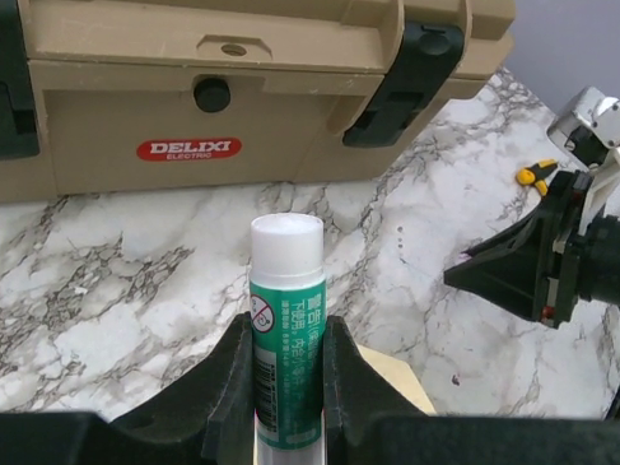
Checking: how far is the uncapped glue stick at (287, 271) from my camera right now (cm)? 11.7 cm
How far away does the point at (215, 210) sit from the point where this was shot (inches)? 17.4 in
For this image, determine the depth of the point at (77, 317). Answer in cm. 35.8 cm
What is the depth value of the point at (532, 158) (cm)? 64.7 cm
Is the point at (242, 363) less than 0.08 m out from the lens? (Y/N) N
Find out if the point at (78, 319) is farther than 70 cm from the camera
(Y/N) N
